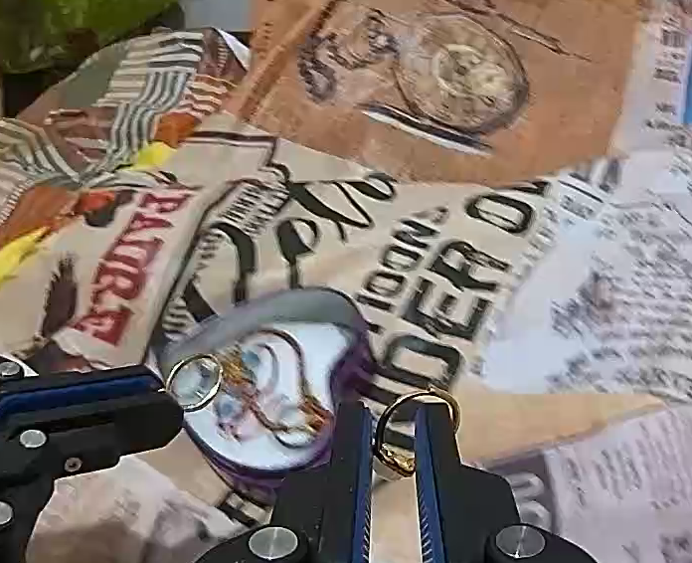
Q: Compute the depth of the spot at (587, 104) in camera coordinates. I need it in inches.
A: 21.3 in
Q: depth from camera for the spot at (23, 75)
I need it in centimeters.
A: 154.6 cm
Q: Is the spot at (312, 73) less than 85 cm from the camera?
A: yes
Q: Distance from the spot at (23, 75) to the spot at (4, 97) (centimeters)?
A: 13.3 cm
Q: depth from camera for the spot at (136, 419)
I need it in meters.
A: 0.165 m
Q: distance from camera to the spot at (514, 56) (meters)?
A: 0.563 m
